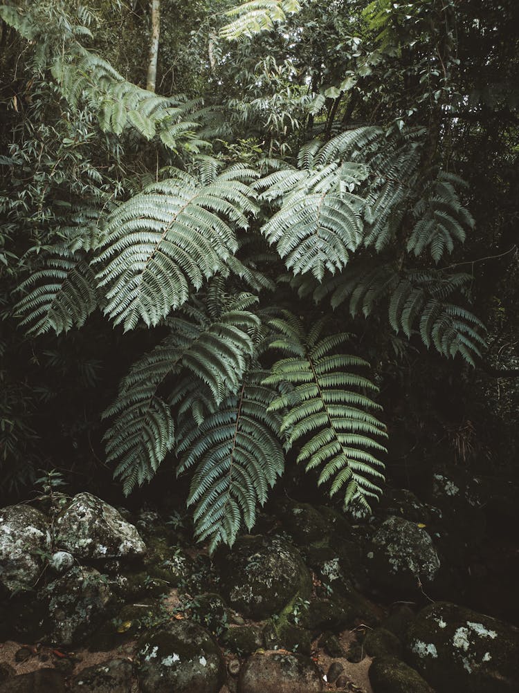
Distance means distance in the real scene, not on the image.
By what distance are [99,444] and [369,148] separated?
9.05 ft

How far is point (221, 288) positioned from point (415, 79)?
2139 mm

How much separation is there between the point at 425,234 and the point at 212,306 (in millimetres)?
1387

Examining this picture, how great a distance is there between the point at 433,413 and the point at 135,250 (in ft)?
9.17

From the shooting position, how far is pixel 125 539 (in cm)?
224

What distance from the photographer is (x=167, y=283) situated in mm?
2090

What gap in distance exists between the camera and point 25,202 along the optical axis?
7.74 feet

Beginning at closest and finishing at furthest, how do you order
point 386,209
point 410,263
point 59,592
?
1. point 59,592
2. point 386,209
3. point 410,263

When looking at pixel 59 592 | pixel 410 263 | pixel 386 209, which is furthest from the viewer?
pixel 410 263

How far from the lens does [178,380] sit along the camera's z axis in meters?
2.57

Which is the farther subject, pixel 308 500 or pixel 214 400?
pixel 308 500

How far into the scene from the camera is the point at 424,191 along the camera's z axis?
236 cm

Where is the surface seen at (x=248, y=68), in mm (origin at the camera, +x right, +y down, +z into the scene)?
(-81, -2110, 2918)

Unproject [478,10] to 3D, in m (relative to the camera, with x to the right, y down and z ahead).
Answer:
(1.44, -2.21, 2.54)

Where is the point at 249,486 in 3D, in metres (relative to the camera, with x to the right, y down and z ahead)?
(-0.06, 0.81, 2.22)

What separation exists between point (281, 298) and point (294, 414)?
1.01 metres

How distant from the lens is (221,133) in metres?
2.93

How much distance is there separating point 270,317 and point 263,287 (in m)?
0.34

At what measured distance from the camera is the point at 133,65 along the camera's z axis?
10.7 ft

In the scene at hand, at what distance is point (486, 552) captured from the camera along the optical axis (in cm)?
301

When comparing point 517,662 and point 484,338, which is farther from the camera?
point 484,338

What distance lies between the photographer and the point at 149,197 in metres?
2.29

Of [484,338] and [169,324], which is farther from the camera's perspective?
[484,338]
